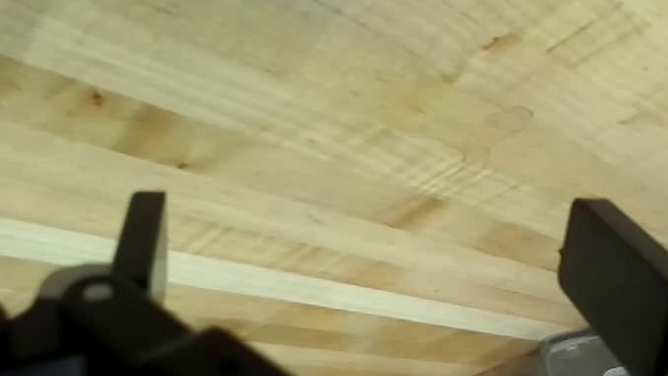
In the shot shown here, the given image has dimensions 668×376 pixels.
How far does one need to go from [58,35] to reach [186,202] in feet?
0.33

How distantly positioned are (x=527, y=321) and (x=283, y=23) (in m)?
0.37

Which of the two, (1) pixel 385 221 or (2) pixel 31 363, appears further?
(1) pixel 385 221

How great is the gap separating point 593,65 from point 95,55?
0.541 ft

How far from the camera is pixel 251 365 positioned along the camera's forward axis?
0.09 meters

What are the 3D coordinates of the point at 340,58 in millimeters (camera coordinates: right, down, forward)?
(2, -39, 218)

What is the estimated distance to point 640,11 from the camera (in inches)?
9.28

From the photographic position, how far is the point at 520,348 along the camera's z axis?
0.57m

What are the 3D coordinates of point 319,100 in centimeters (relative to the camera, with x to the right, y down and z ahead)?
(-0.5, -2.8, 23.4)

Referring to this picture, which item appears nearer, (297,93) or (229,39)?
(229,39)

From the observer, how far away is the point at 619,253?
149mm

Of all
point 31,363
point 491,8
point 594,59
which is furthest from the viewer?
point 594,59

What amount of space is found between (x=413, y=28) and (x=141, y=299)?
0.13 meters

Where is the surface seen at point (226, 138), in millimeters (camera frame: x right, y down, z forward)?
(-36, -17, 238)

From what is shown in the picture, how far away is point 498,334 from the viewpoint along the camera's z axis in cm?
52.3

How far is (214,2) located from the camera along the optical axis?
0.18m

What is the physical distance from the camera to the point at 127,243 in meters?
0.13

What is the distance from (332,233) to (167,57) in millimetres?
142

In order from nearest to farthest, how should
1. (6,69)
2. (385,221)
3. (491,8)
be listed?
(6,69), (491,8), (385,221)

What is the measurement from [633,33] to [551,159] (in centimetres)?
7.6

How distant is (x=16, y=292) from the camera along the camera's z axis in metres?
0.29

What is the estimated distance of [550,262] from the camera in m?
0.42

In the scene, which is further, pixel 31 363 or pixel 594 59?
pixel 594 59
